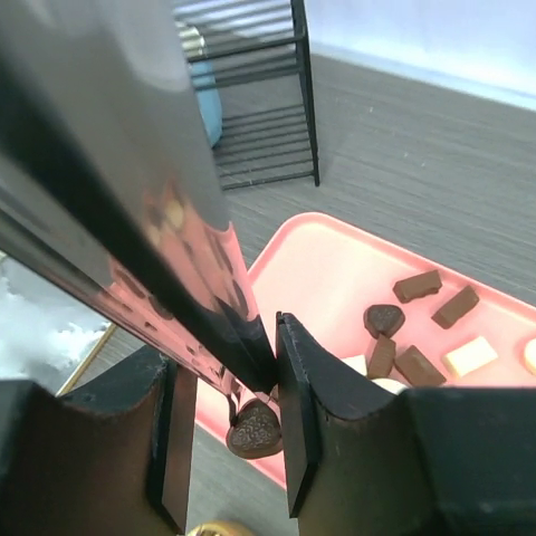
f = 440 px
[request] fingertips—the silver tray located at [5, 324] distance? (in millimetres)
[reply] 381 millimetres, roughly.
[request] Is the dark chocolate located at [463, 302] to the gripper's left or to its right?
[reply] Should be right.
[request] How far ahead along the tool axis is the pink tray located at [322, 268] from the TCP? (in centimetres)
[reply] Still 17.5 centimetres.
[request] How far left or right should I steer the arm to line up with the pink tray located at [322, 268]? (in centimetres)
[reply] 6.9 centimetres right.
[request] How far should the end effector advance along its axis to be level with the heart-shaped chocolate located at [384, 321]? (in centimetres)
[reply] That'd be 11.3 centimetres.
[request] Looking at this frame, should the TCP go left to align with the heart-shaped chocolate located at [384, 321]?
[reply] No.
